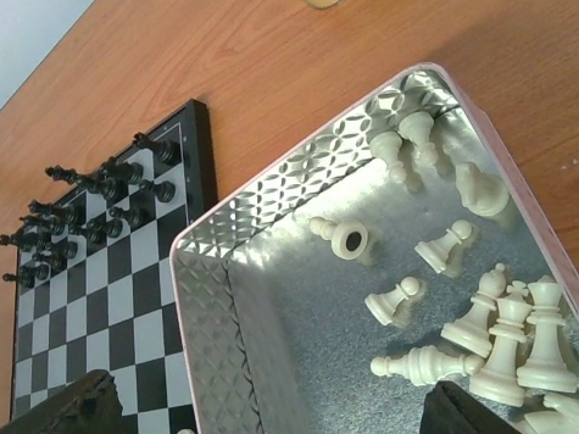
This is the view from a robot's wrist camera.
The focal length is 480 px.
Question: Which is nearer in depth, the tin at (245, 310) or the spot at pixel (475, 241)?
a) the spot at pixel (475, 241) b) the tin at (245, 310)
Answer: a) the spot at pixel (475, 241)

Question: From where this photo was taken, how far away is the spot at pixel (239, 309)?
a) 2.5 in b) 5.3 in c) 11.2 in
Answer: c) 11.2 in

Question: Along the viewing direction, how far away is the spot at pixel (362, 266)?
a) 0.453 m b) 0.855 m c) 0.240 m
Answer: c) 0.240 m

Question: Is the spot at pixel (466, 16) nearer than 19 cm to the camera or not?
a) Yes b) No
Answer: b) No

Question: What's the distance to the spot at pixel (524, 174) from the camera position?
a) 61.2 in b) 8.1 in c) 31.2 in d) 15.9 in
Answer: b) 8.1 in

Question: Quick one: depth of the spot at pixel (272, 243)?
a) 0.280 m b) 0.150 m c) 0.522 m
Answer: a) 0.280 m

